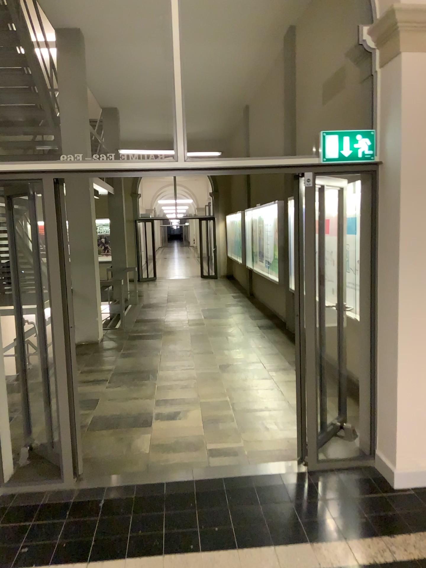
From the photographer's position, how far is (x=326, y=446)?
3.65 meters

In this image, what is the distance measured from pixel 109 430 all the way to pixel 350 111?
3.31m

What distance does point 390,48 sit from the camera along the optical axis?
2.85 metres

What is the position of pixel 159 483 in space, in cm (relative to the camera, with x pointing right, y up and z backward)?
(-36, -142, -324)

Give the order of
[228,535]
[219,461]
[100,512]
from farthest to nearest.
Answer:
[219,461] > [100,512] > [228,535]

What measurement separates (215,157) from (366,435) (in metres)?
2.42

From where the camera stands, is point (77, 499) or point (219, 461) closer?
point (77, 499)

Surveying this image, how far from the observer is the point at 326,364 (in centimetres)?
375

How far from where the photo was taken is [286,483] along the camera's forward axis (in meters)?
3.19

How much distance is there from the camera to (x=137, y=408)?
459 centimetres

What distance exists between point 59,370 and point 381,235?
234cm

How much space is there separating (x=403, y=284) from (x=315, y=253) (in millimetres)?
721

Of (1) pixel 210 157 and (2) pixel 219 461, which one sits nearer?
(1) pixel 210 157

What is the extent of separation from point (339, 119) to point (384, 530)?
2.94 m

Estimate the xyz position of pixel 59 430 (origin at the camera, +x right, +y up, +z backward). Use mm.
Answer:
(-1093, -1096, -3375)

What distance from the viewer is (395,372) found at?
10.0ft

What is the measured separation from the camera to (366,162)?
311cm

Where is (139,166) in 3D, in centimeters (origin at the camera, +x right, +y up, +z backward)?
(-47, 72, -304)

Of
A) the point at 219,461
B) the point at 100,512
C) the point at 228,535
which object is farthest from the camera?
the point at 219,461

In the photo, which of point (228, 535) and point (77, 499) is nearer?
point (228, 535)

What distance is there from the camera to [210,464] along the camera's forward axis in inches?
138

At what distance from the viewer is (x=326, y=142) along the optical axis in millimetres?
3094

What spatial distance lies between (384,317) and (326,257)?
609 mm
